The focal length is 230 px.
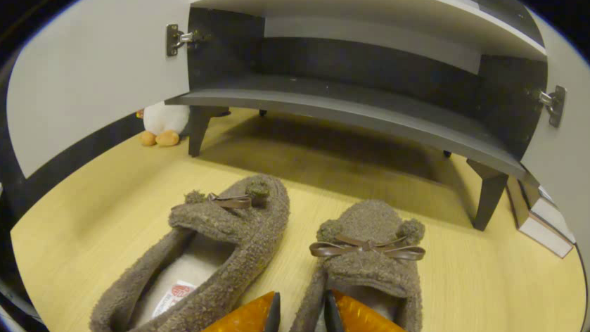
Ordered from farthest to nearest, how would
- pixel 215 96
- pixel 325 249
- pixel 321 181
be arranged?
1. pixel 321 181
2. pixel 215 96
3. pixel 325 249

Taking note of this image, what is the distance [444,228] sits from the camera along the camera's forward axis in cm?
24.2

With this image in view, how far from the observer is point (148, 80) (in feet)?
0.73

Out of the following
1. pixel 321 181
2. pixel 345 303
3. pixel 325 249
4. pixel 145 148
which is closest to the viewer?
pixel 345 303

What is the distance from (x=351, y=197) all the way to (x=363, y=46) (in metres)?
0.36

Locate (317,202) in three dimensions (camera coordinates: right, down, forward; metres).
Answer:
(0.029, 0.052, 0.283)

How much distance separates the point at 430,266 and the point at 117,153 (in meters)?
0.63

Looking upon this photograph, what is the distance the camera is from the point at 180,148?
0.41m

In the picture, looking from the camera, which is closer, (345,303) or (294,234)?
(345,303)

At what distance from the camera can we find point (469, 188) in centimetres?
33.2

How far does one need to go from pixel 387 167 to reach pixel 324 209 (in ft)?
0.55

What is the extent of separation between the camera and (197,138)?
14.19 inches

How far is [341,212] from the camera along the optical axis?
26.6 centimetres

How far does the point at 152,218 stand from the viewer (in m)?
0.24

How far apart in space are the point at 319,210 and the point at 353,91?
0.22 metres

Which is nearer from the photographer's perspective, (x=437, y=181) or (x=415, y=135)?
(x=415, y=135)

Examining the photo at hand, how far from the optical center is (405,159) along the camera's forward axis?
1.325 ft

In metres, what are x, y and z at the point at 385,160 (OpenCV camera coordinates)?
(0.164, -0.016, 0.389)

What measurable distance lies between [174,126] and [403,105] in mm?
423

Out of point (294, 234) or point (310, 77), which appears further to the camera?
point (310, 77)

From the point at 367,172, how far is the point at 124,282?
0.36 metres

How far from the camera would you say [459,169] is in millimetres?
401

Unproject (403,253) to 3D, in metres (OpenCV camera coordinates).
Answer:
(0.073, 0.063, 0.126)
